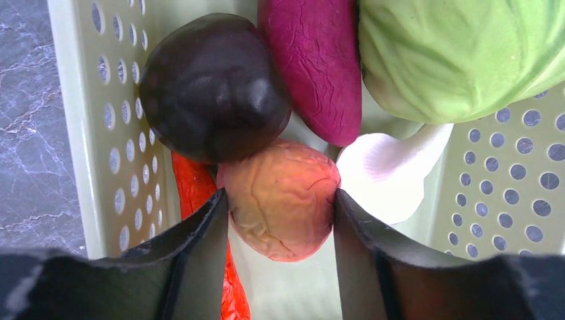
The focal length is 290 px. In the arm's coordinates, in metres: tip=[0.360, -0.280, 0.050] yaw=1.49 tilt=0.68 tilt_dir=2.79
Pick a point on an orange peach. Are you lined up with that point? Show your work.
Orange peach: at (281, 201)
Where the gripper would land if lowered vertically: (283, 196)
Error right in the image ≈ -0.005 m
Error up in the image ≈ 0.006 m
Image right, in the arm's axes = (cos(yaw), sin(yaw)) = (cos(1.49), sin(1.49)) = (0.081, 0.997)
Image up, in the arm's axes = (-sin(yaw), cos(yaw)) = (-0.997, 0.081)
Move = error right × image right + error up × image up = -0.005 × (0.081, 0.997) + 0.006 × (-0.997, 0.081) = (-0.006, -0.004) m
Target = tip + move = (0.360, -0.280) + (-0.006, -0.004) = (0.354, -0.284) m
Length of the move = √((-0.006)² + (-0.004)²) = 0.007 m
Lined up (within 0.02 m)? 0.007 < 0.02, so yes
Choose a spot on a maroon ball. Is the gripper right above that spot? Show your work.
Maroon ball: at (214, 87)
Where the gripper would land if lowered vertically: (283, 196)
Error right in the image ≈ -0.031 m
Error up in the image ≈ 0.055 m
Image right, in the arm's axes = (cos(yaw), sin(yaw)) = (cos(1.49), sin(1.49)) = (0.081, 0.997)
Image up, in the arm's axes = (-sin(yaw), cos(yaw)) = (-0.997, 0.081)
Move = error right × image right + error up × image up = -0.031 × (0.081, 0.997) + 0.055 × (-0.997, 0.081) = (-0.057, -0.026) m
Target = tip + move = (0.360, -0.280) + (-0.057, -0.026) = (0.303, -0.306) m
Length of the move = √((-0.057)² + (-0.026)²) = 0.063 m
Lined up (within 0.02 m)? 0.063 ≥ 0.02, so no
